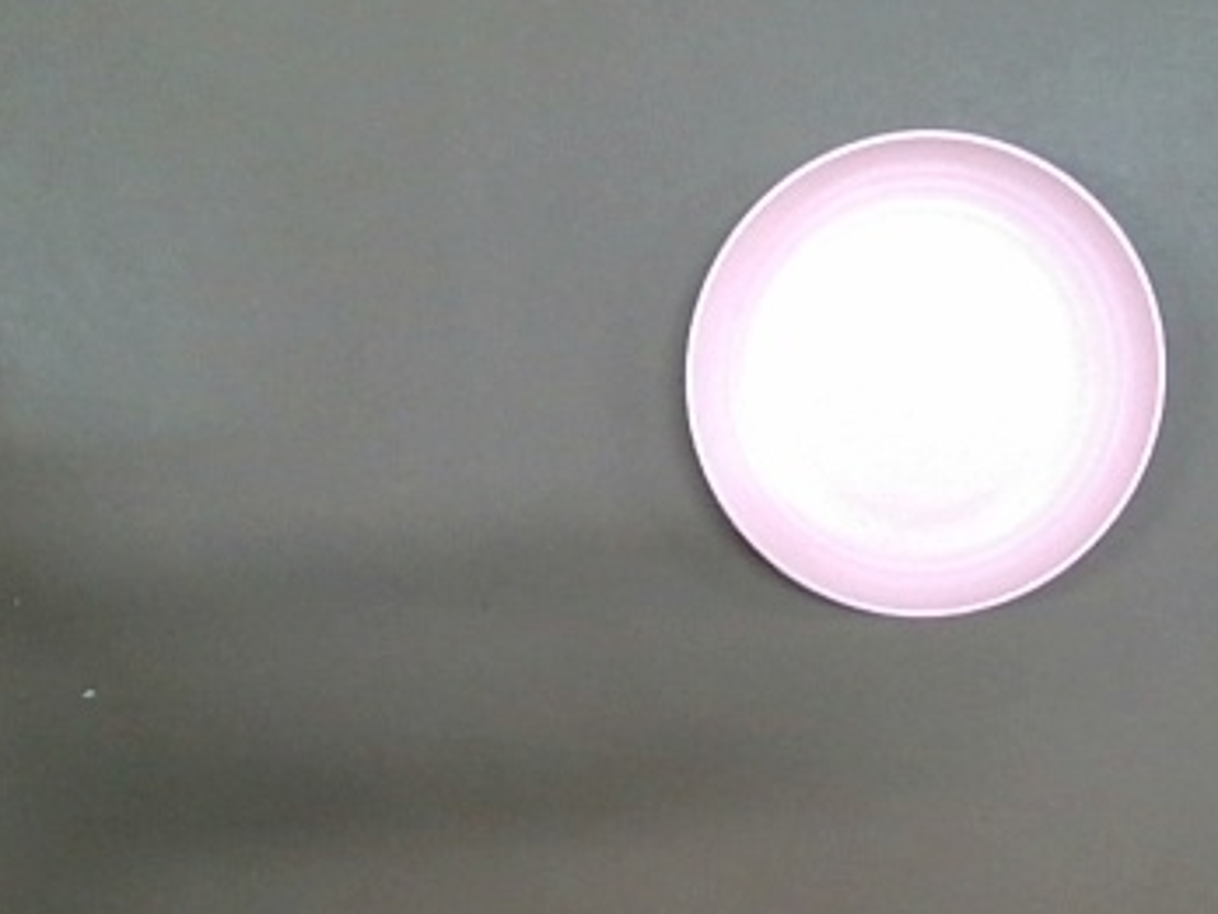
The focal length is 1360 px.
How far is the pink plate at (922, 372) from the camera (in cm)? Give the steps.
Real size ≈ 19.7 cm
Opposite edges: (753, 547), (1097, 202)
Size in the image = √((1097 − 753)² + (547 − 202)²) = 487 px
Depth = focal length × real size ÷ size in the image = 1360 × 19.7 ÷ 487 = 55.0 cm
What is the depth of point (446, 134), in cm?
56.1
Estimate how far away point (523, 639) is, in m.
0.605
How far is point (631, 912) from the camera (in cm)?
63.0
